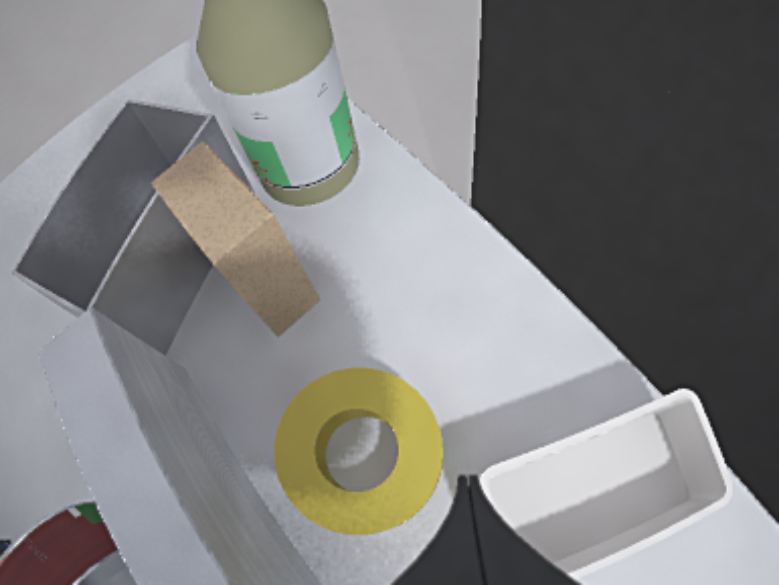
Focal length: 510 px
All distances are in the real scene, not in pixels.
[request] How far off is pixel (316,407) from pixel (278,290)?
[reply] 4.8 cm.
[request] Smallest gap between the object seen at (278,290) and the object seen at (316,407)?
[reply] 3.3 cm.
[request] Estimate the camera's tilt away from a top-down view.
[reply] 25°.
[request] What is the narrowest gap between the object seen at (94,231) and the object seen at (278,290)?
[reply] 0.5 cm.
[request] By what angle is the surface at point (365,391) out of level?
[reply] 0°.
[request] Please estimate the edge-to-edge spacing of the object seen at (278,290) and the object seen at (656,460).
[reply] 10.4 cm.
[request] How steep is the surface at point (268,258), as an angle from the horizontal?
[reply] 90°.
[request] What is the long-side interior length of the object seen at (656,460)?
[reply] 8.2 cm.
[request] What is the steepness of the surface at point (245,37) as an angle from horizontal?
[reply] 61°.
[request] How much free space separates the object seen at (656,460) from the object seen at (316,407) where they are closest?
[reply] 1.4 cm.
